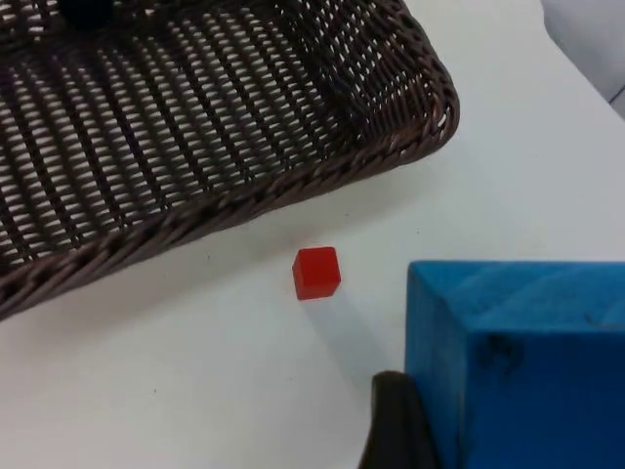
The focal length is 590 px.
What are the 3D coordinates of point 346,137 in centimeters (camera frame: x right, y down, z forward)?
(2.9, -9.6, 50.0)

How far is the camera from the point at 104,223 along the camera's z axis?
428 millimetres

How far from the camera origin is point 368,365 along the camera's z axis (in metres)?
0.434

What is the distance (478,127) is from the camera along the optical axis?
0.555 meters

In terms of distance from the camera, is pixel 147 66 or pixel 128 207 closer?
pixel 128 207

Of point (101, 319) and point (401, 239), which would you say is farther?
point (401, 239)

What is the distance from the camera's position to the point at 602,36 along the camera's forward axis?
612 millimetres

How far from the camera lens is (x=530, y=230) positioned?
0.518 m

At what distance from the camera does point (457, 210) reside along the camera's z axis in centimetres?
51.0

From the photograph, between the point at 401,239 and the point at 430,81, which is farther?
the point at 401,239

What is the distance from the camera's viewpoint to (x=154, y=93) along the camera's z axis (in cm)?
48.5

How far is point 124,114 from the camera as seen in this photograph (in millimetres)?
470

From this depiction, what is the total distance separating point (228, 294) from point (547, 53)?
1.399 feet

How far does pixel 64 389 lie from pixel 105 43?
0.287 meters

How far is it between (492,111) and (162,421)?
403 mm

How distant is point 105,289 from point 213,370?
9.4 centimetres

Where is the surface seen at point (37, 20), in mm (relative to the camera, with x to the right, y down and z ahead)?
(-222, -188, 487)

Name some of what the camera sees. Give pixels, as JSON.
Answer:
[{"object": "big block", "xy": [527, 362]}]
